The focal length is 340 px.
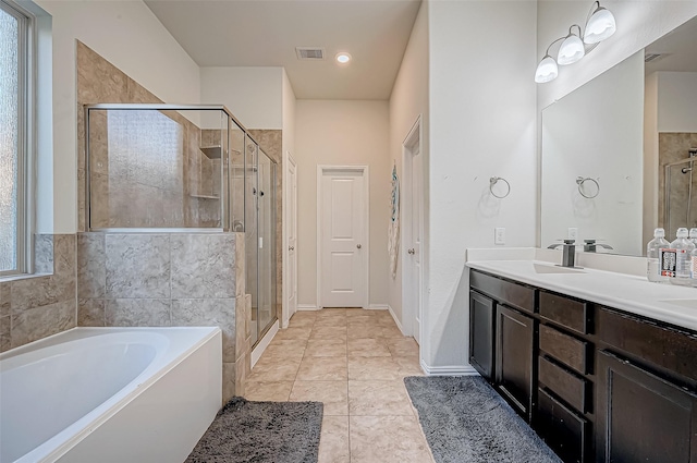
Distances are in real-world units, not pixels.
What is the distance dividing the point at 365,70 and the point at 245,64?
1.33 m

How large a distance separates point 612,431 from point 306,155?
4.21 m

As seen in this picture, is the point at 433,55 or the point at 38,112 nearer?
the point at 38,112

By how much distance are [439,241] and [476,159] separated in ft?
2.19

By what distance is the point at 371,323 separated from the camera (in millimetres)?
4051

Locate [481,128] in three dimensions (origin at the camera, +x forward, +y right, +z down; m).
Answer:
(2.55, 0.99, -0.77)

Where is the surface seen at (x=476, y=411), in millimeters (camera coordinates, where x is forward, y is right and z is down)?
(2033, 760, 1067)

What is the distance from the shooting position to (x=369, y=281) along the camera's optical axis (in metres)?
4.78

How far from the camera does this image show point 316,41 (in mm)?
3279

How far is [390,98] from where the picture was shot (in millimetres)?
4555

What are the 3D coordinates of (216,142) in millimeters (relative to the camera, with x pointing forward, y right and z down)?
(2398, -927, -626)

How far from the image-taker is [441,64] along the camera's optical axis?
2.52 metres

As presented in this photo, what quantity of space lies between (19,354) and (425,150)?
2648 mm

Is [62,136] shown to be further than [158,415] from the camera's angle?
Yes

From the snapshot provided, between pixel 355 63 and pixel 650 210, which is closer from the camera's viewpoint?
pixel 650 210

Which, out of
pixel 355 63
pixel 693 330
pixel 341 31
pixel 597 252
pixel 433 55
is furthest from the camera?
pixel 355 63

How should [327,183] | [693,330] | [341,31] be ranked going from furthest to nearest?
1. [327,183]
2. [341,31]
3. [693,330]

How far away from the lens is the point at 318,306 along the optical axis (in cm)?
472

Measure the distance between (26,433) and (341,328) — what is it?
108 inches

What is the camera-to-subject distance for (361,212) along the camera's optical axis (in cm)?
479

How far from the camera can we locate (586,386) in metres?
1.30

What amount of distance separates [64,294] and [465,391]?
8.27ft

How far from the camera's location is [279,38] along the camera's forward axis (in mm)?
3236
